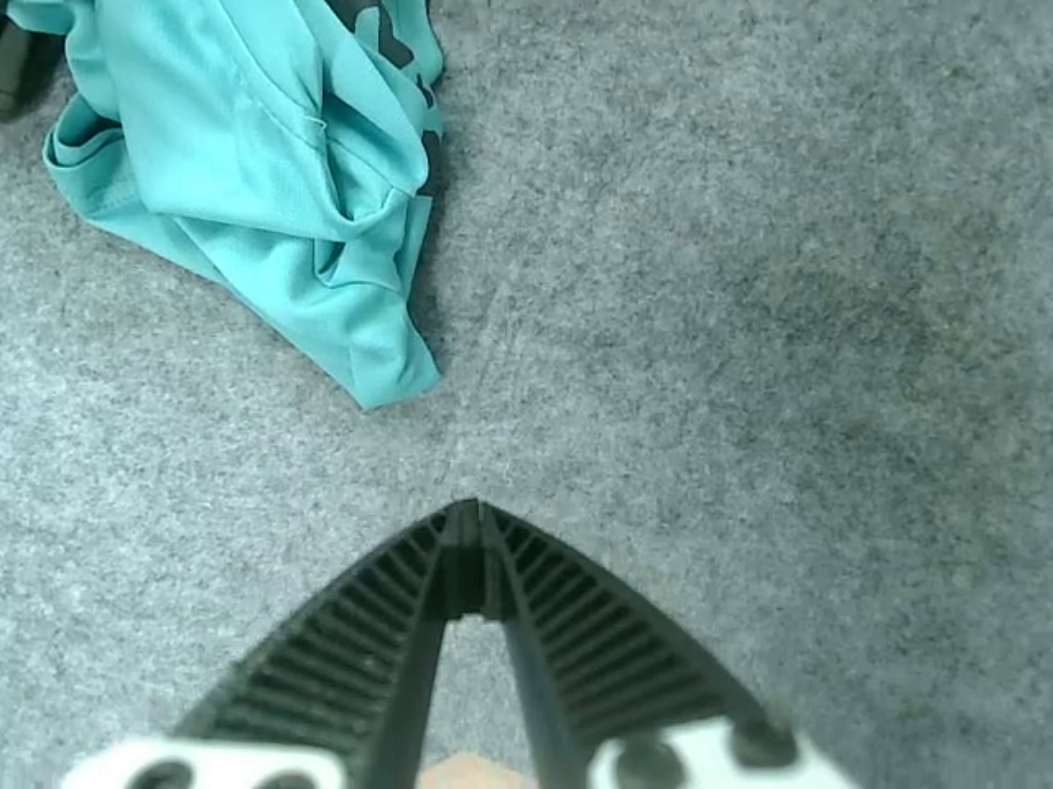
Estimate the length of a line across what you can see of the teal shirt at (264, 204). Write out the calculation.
Physical size ~ 11.8 cm
Edges: (71, 204), (431, 204)
Size in pixels = 431 - 71 = 360 px
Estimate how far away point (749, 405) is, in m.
0.26
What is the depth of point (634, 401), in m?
0.26
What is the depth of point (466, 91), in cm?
25.3
